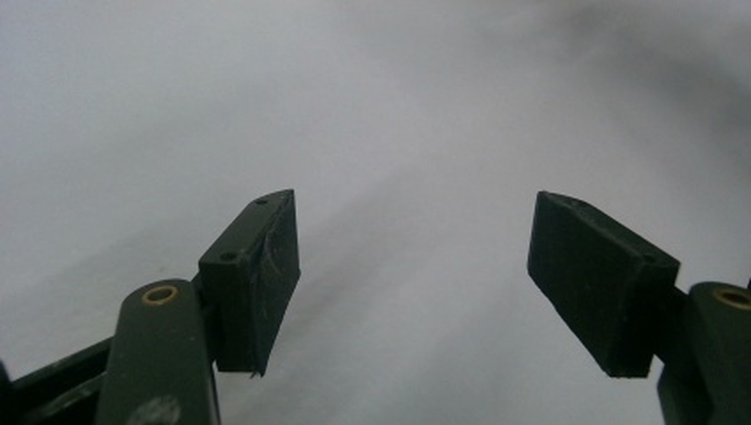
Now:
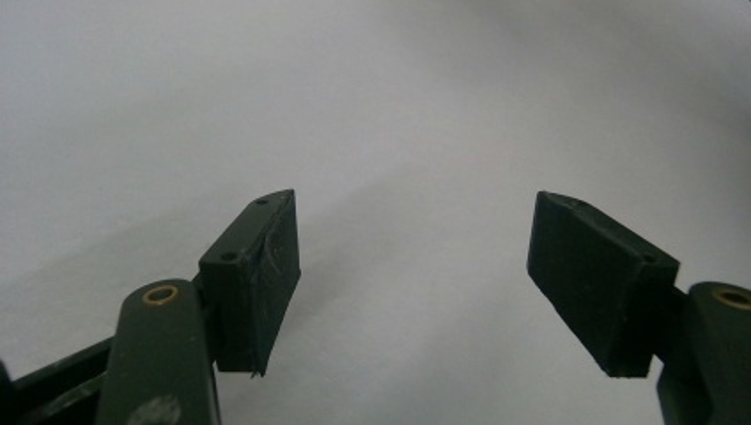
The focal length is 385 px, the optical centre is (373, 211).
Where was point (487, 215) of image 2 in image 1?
[453, 221]
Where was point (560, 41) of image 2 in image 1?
[531, 40]
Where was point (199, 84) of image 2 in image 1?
[155, 107]
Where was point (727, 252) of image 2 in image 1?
[708, 245]
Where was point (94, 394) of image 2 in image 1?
on the gripper
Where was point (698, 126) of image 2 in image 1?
[678, 117]
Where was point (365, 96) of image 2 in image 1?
[326, 109]
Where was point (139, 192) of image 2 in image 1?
[92, 219]
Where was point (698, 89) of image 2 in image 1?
[678, 79]
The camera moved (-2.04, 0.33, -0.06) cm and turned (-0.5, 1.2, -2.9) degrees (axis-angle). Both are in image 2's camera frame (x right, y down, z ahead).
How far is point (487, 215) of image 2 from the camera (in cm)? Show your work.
In image 1: (453, 221)
Lens distortion: small
With the camera's turn undone = (453, 221) rotated by (0.5, -1.2, 2.9) degrees = (444, 221)
Parallax in x = 444 - 487 = -43 px
Pixels from centre = 444 - 373 = 71 px
Depth = (focal length * move right - pixels from centre * move ahead) / parallax = (385 * (-2.04) - 71 * (-0.06)) / (-43) = (-785.4 - (-4.26)) / (-43) = -781.14 / (-43) = 18.2 cm
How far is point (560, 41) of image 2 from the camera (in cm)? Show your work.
In image 1: (531, 40)
Lens distortion: small
With the camera's turn undone = (531, 40) rotated by (0.5, -1.2, 2.9) degrees = (531, 45)
Parallax in x = 531 - 560 = -29 px
Pixels from centre = 531 - 373 = 158 px
Depth = (focal length * move right - pixels from centre * move ahead) / parallax = (385 * (-2.04) - 158 * (-0.06)) / (-29) = (-785.4 - (-9.48)) / (-29) = -775.92 / (-29) = 26.8 cm
